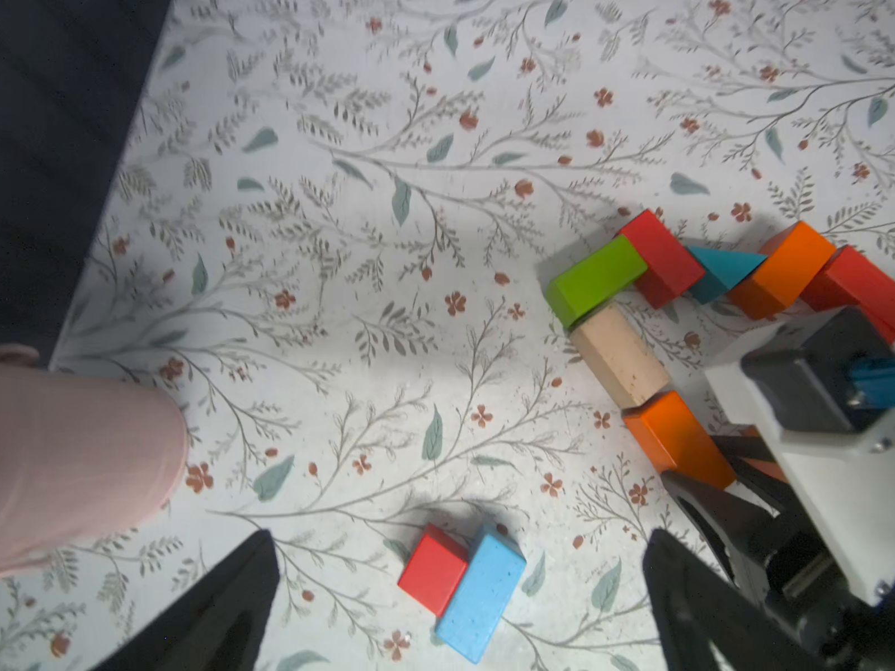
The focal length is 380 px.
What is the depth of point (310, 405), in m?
0.263
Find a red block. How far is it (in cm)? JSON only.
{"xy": [673, 273], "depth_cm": 25.4}
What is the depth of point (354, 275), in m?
0.285
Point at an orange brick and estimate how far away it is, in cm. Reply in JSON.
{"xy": [677, 443], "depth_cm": 22.9}
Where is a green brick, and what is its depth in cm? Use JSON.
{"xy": [613, 267], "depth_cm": 25.4}
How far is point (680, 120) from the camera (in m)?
0.314
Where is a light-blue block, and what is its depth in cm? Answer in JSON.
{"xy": [479, 602], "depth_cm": 21.0}
